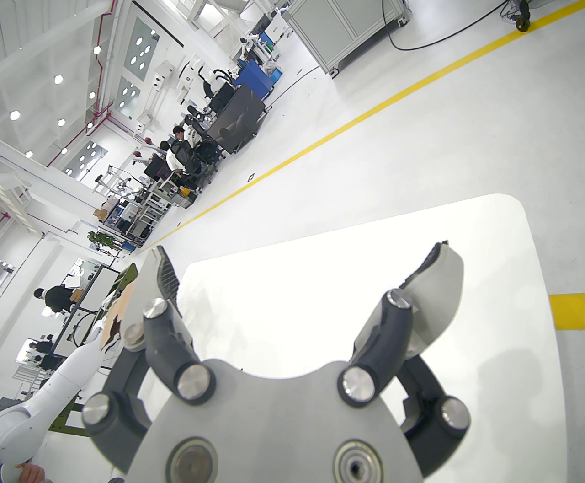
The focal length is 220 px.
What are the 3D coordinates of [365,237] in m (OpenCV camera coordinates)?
(0.133, 0.007, 0.368)

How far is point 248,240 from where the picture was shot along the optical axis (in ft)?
6.174

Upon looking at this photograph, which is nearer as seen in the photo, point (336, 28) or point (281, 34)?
point (336, 28)

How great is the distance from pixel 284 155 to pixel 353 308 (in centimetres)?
215.4

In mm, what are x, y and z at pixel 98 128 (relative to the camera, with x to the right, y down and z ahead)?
(-5402, -2993, 5857)

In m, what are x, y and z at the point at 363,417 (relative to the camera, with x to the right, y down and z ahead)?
(0.019, 0.047, 0.052)

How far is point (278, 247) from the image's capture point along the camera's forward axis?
21.15 inches

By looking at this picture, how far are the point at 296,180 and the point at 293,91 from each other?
208.3cm

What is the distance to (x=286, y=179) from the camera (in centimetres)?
199.4

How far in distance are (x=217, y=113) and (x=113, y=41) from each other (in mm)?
5505

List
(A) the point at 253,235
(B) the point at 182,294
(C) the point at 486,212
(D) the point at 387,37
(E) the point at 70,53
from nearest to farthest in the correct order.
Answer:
(C) the point at 486,212 < (B) the point at 182,294 < (A) the point at 253,235 < (D) the point at 387,37 < (E) the point at 70,53

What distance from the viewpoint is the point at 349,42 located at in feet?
6.904

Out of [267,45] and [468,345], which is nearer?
[468,345]

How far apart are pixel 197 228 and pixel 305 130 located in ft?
6.080

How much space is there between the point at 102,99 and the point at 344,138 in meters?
7.882

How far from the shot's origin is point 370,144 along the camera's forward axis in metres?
1.459

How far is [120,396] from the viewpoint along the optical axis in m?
0.064

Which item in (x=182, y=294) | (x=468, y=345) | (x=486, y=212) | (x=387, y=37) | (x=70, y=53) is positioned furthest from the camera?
(x=70, y=53)

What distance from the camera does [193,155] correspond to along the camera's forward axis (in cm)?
333.8

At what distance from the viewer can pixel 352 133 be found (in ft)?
5.509

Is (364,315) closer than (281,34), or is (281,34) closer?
(364,315)

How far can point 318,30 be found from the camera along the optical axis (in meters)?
2.070

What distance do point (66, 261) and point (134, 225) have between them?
2266 mm
